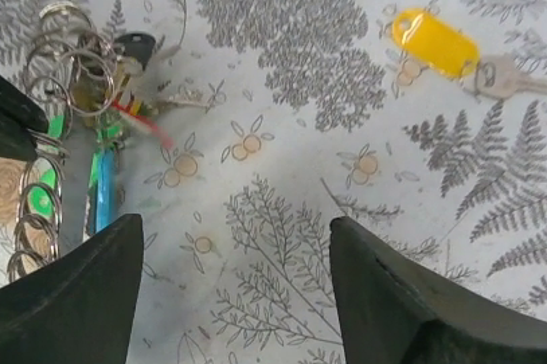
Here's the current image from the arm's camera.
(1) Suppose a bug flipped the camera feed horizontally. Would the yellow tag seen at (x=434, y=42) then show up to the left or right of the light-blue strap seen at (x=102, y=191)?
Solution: left
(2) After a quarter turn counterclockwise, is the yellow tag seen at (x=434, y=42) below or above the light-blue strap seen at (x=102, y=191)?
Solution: above
